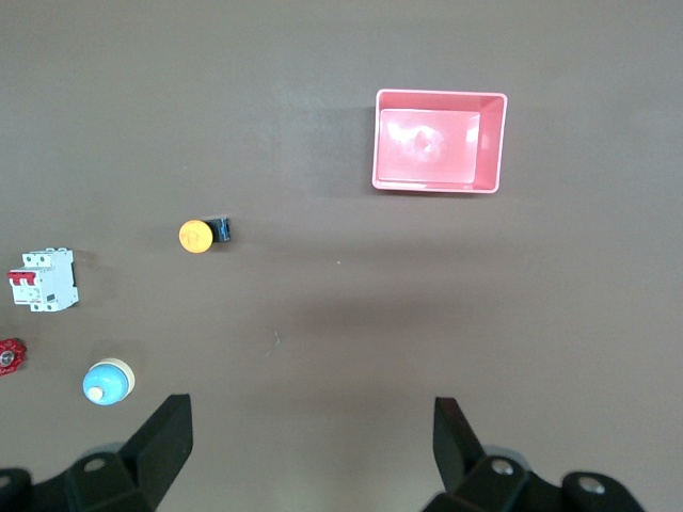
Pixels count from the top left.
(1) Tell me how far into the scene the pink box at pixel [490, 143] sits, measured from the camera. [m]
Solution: 0.486 meters, roughly.
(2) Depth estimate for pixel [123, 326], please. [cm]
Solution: Close to 58.7 centimeters.
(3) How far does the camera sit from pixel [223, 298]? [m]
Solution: It's 0.575 meters away.
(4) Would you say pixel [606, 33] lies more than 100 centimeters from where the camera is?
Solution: No
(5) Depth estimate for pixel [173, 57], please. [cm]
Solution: Pixel [173, 57] sits about 51.5 centimeters away.
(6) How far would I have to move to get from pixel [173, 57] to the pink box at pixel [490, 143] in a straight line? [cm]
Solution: They're about 40.6 centimeters apart.
